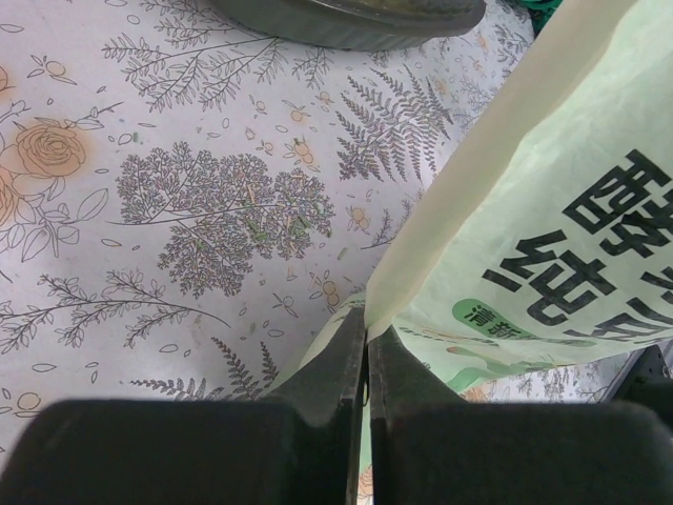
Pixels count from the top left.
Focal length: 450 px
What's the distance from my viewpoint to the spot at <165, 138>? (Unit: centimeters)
25.8
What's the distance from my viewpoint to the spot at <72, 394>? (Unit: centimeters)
20.6
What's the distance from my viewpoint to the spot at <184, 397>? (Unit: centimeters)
23.1
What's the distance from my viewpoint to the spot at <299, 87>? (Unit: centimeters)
32.1
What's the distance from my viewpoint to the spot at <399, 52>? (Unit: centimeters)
39.4
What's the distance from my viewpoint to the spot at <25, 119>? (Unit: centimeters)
22.3
